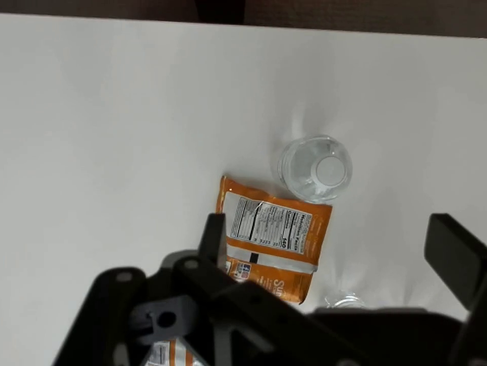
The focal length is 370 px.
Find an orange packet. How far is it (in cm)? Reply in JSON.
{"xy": [281, 228], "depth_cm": 47.2}
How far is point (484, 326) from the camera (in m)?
0.081
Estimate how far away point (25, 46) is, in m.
0.457
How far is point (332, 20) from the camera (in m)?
1.283
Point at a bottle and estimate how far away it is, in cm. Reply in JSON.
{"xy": [329, 172], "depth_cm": 30.3}
